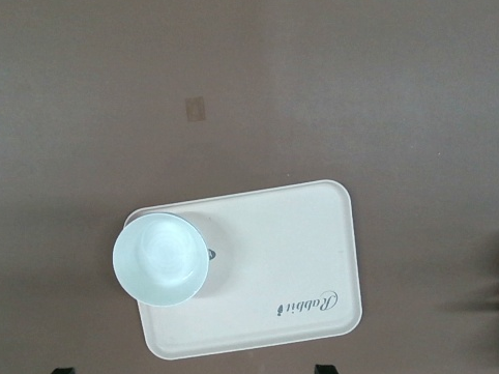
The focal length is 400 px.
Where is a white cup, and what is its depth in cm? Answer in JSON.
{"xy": [163, 256], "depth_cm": 53.4}
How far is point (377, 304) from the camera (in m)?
0.562
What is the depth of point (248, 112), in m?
0.519
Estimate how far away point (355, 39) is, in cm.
50.2
